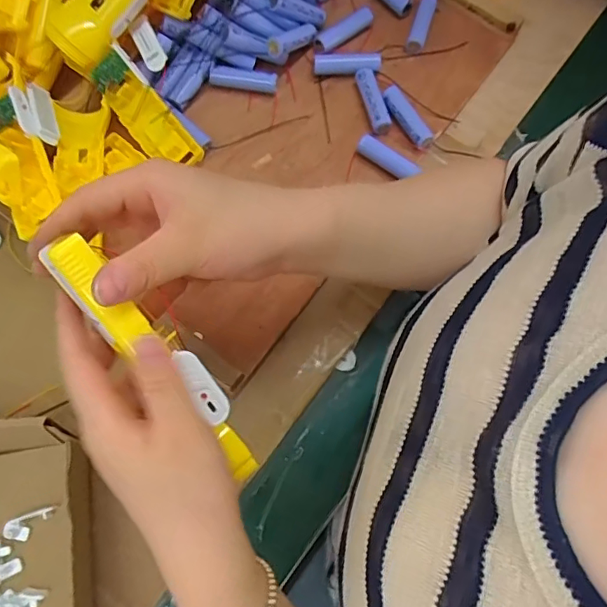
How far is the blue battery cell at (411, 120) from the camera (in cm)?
50.5
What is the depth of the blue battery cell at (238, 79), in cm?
50.2
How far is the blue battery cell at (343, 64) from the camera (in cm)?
51.7
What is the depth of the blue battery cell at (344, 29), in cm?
52.3
